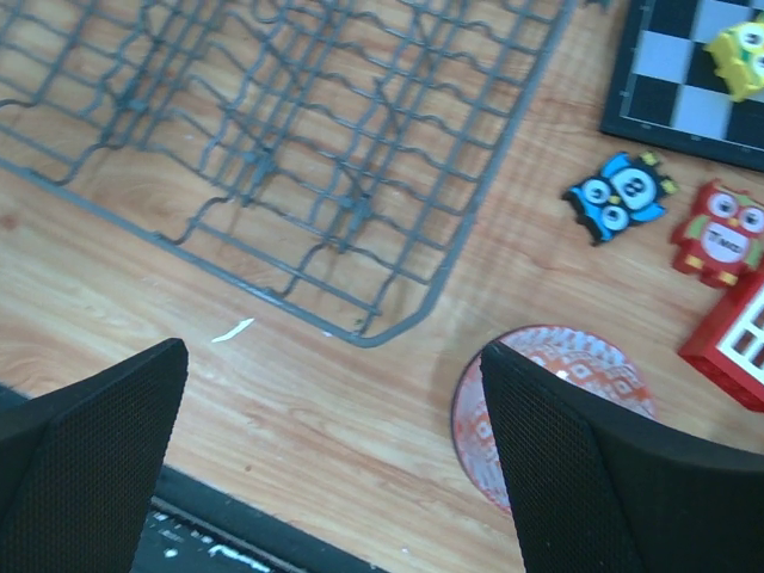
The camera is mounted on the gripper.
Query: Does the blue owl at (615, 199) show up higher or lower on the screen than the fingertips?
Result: Higher.
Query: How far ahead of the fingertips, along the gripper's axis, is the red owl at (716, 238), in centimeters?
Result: 17.9 cm.
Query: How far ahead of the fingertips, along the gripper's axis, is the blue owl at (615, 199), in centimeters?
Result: 20.5 cm.
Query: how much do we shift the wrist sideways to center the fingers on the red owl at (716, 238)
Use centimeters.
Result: Right by 26.5 cm.
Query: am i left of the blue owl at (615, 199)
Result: Yes.
